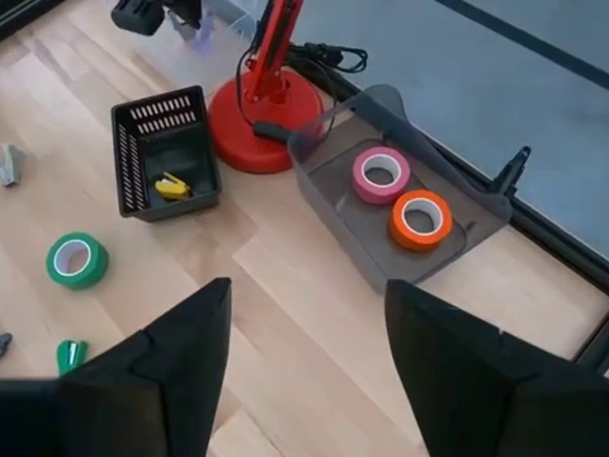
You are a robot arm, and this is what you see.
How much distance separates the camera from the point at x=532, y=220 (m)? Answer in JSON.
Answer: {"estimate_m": 0.453}
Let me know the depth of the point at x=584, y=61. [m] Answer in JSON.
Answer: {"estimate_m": 1.658}
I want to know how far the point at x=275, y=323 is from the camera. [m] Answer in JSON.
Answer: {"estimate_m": 0.432}
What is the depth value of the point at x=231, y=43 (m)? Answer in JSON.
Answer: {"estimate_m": 0.588}
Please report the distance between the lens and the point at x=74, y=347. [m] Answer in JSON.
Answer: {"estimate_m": 0.410}
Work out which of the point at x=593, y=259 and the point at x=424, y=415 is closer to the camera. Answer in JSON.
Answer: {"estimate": "point at x=424, y=415"}
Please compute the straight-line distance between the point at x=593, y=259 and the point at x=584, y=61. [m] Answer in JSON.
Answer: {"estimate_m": 1.604}
